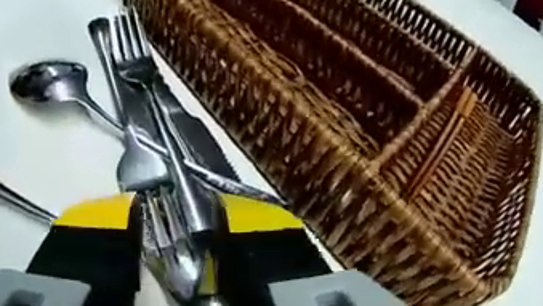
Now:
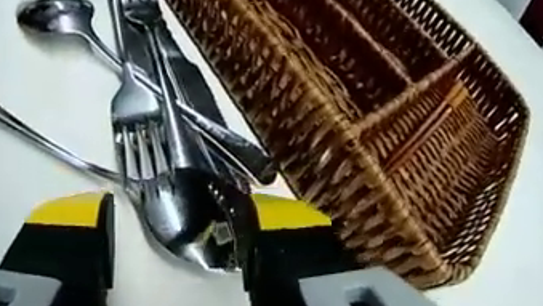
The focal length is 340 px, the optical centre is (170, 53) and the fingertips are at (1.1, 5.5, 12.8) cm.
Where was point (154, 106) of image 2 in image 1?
[162, 170]
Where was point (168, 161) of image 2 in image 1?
[184, 226]
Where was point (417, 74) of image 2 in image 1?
[426, 93]
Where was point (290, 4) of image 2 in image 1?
[287, 40]
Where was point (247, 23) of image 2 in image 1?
[248, 70]
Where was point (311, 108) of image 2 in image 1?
[326, 150]
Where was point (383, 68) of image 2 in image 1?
[392, 92]
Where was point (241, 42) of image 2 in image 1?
[244, 90]
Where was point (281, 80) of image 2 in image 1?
[291, 125]
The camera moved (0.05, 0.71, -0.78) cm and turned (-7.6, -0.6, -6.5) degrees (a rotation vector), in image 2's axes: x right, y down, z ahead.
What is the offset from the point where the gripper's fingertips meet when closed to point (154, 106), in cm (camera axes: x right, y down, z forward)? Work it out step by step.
Match in image 1: (162, 170)
Lens distortion: too large to triangulate
Depth ≈ 17.9 cm
Right of the camera = (x - centre x) · depth / focal length = (154 - 170) · 17.9 / 340 = -0.8 cm
Down from the camera = (y - centre y) · depth / focal length = (106 - 53) · 17.9 / 340 = 2.8 cm
From the fingertips = (right, down, depth) - fingertips = (-0.8, 2.8, 17.9) - (1.1, 5.5, 12.8) = (-1.9, -2.7, 5.1) cm
Would closing now pinch that exact spot? no
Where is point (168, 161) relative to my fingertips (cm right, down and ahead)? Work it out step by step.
Match in image 1: (184, 226)
Lens distortion: too large to triangulate
Depth ≈ 15.5 cm
Right of the camera ≈ -0.1 cm
Down from the camera ≈ 5.1 cm
From the fingertips = (right, down, depth) - fingertips = (-0.1, 5.1, 15.5) - (1.1, 5.5, 12.8) = (-1.2, -0.4, 2.7) cm
Would closing now pinch that exact spot? no
